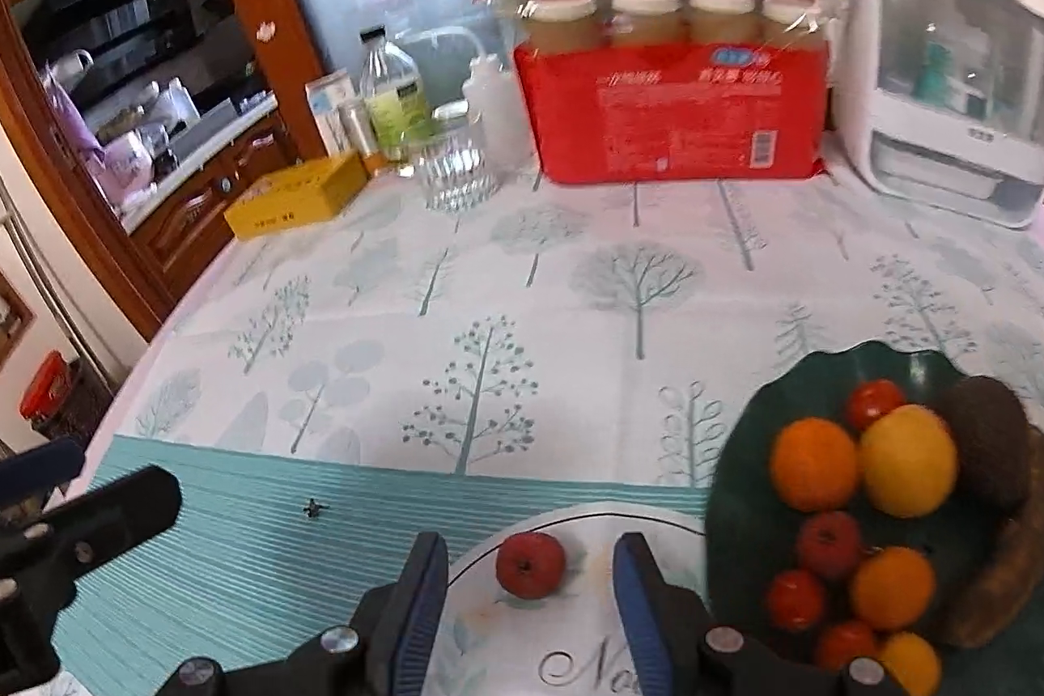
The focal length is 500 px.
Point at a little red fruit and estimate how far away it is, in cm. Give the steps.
Position in the image: (529, 558)
Edge pixels: (495, 565), (565, 565)
Span in pixels = 565 - 495 = 70 px
Real span ≈ 3.1 cm
Distance = focal length · real span / span in pixels = 500 · 3.1 / 70 = 22.1 cm
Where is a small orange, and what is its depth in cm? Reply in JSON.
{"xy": [812, 452], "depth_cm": 19.8}
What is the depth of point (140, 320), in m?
1.005
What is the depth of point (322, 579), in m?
0.251
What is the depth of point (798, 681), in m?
0.067
